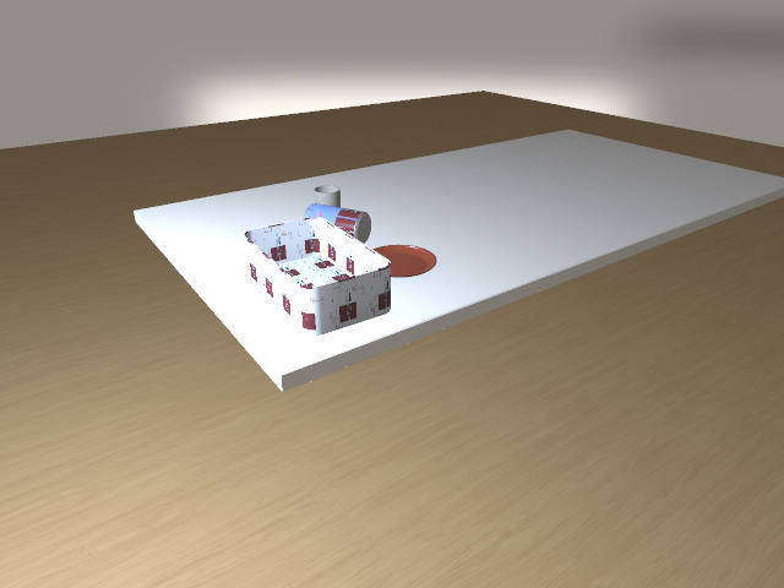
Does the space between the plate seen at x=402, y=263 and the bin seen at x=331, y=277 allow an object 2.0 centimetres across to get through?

yes

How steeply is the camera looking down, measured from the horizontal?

28 degrees

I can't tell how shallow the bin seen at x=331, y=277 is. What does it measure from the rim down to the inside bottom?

7.6 centimetres

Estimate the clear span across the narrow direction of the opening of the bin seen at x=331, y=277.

14.5 centimetres

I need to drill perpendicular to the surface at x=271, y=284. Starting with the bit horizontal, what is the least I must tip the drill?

0 degrees

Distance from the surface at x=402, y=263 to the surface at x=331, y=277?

13.6 centimetres

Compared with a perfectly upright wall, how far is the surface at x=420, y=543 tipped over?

90 degrees

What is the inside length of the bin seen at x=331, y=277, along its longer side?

24.9 centimetres

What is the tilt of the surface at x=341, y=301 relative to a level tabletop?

90 degrees

